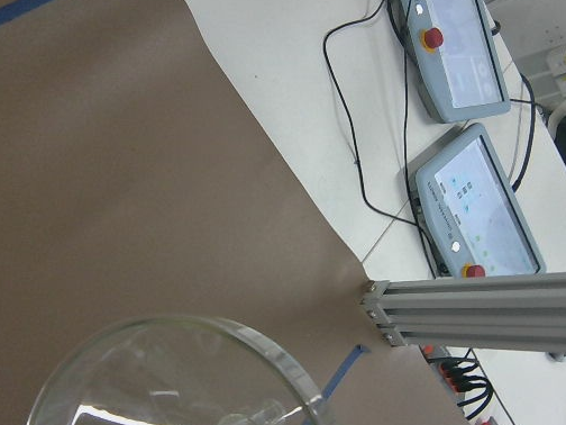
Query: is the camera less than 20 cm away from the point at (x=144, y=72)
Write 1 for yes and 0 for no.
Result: 0
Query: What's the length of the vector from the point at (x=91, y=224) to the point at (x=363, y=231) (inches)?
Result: 15.4 in
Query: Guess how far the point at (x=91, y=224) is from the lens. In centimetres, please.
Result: 37.6 cm
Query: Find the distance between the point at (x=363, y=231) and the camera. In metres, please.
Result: 0.684 m
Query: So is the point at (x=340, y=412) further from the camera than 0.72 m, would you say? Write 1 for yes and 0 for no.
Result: 0
